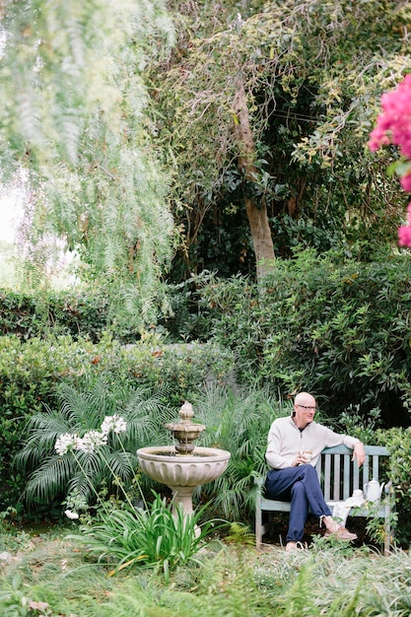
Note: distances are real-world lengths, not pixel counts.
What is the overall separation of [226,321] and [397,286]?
2.56m

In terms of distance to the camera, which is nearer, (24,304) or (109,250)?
(109,250)

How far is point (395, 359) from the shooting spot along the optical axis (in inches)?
265

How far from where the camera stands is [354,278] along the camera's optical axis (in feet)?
22.7

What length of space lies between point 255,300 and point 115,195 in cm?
426

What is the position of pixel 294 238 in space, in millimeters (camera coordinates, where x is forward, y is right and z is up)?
(10438, 1172, 931)

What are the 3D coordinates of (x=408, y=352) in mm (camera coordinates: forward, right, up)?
(6602, 1697, -367)

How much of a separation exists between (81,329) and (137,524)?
6.71 meters

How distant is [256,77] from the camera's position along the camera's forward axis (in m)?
7.61

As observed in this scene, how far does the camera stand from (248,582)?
3.90 m

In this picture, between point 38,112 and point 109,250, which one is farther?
point 109,250

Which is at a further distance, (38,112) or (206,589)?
(206,589)

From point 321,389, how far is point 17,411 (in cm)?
288

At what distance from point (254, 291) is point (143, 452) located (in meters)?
3.58

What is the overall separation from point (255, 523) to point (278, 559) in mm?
1190

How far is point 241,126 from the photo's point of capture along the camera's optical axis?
8.77 metres

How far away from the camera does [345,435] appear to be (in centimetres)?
641

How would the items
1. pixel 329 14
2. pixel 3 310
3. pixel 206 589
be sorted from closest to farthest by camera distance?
1. pixel 206 589
2. pixel 329 14
3. pixel 3 310

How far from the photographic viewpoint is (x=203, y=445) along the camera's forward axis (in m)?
6.51

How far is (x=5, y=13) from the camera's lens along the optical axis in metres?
3.62

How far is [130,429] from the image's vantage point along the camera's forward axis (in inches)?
256

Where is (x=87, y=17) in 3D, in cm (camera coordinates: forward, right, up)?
(349, -52, 129)

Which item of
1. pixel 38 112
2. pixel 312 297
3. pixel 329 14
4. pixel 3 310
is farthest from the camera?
pixel 3 310
